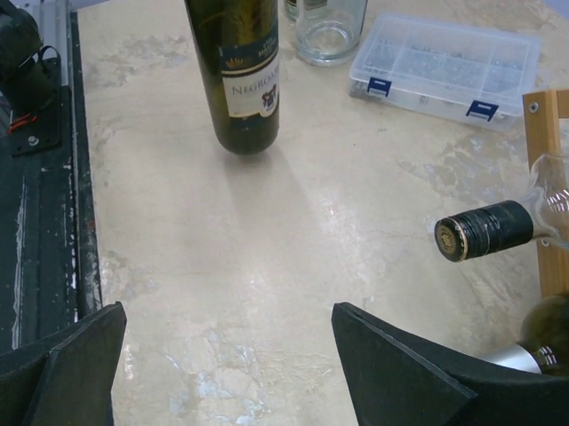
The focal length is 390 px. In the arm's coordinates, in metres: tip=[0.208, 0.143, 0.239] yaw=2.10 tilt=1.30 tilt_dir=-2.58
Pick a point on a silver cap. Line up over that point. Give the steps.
Silver cap: at (511, 357)
Going straight down, the gripper lands at: (259, 395)
Error right in the image ≈ 0.172 m
Error up in the image ≈ 0.006 m
Image right, in the arm's axes = (cos(yaw), sin(yaw)) = (cos(2.10), sin(2.10)) = (-0.505, 0.863)
Image up, in the arm's axes = (-sin(yaw), cos(yaw)) = (-0.863, -0.505)
Move = error right · image right + error up · image up = 0.172 · (-0.505, 0.863) + 0.006 · (-0.863, -0.505) = (-0.092, 0.145) m
Goal = tip + move = (0.208, 0.143) + (-0.092, 0.145) = (0.116, 0.288) m
Length of the move = √((-0.092)² + 0.145²) = 0.172 m
Lined up already (within 0.02 m)? 0.172 ≥ 0.02, so no
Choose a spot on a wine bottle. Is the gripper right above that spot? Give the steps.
Wine bottle: at (234, 24)
Going straight down, the gripper lands at: (259, 395)
Error right in the image ≈ 0.001 m
Error up in the image ≈ 0.241 m
Image right, in the arm's axes = (cos(yaw), sin(yaw)) = (cos(2.10), sin(2.10)) = (-0.505, 0.863)
Image up, in the arm's axes = (-sin(yaw), cos(yaw)) = (-0.863, -0.505)
Move = error right · image right + error up · image up = 0.001 · (-0.505, 0.863) + 0.241 · (-0.863, -0.505) = (-0.208, -0.121) m
Goal = tip + move = (0.208, 0.143) + (-0.208, -0.121) = (0.000, 0.022) m
Length of the move = √((-0.208)² + (-0.121)²) = 0.241 m
Lined up (within 0.02 m)? 0.241 ≥ 0.02, so no
